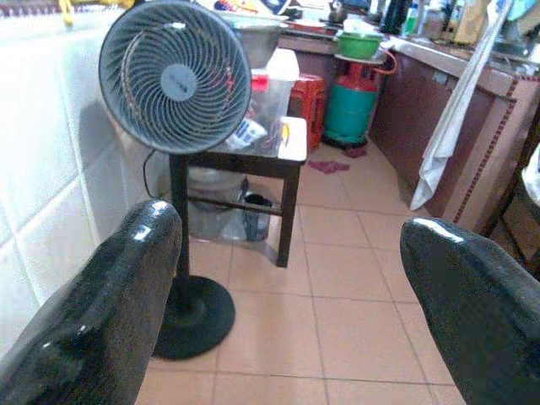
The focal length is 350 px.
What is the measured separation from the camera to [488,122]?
3.967ft

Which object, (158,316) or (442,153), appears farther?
(442,153)

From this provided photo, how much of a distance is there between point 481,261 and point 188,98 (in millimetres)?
583

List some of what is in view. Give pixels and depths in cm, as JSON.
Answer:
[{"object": "grey standing fan", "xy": [175, 76], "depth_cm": 57.2}]

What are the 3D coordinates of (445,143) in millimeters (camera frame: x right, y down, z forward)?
(693, -228, 1360)

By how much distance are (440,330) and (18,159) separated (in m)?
0.554

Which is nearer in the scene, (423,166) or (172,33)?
(172,33)

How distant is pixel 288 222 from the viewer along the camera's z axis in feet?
3.541

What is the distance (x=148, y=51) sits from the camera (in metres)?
0.566

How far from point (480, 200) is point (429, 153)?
268 mm

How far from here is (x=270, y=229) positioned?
51.97 inches

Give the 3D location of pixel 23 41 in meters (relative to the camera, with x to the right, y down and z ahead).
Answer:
(-0.335, -0.215, 0.462)

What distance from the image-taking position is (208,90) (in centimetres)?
59.6

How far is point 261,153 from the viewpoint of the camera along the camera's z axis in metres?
0.963

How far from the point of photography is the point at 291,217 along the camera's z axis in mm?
1070

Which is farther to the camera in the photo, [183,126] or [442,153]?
[442,153]

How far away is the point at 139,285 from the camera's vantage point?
0.069m

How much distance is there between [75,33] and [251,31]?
0.394 meters
